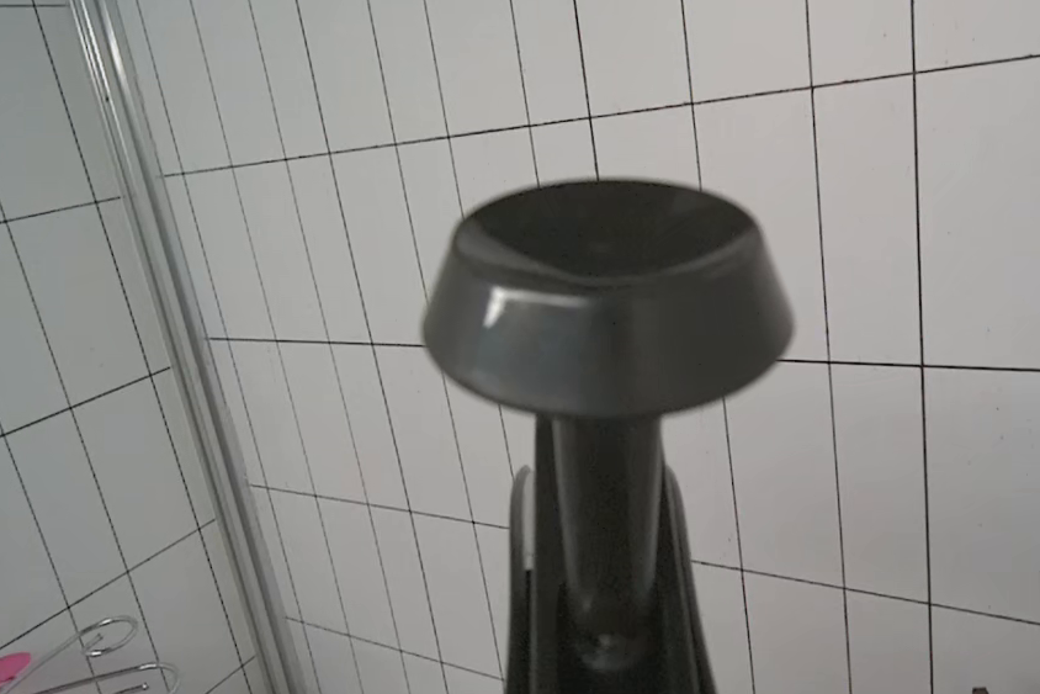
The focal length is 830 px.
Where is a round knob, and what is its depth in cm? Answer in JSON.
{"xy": [611, 306], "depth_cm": 7.0}
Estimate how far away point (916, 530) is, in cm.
54.3
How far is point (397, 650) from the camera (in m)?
0.89
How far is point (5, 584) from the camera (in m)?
0.75
